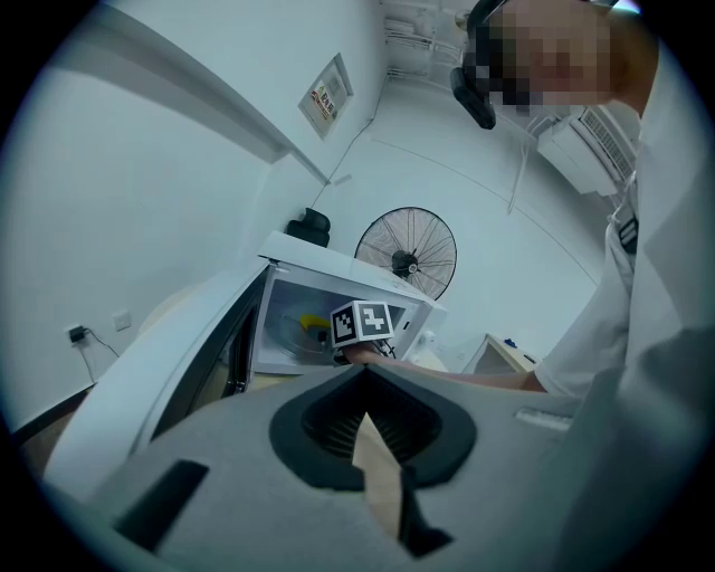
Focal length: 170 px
1. What's the camera depth reading for the corn seen at (310, 320)? Roughly is fine.
0.4 m.
2. Please tell me the depth of the spot at (349, 136) as seen from the camera. Roughly is fine.
1.3 m.
3. What's the depth to the spot at (380, 130)? Roughly is fine.
1.4 m.
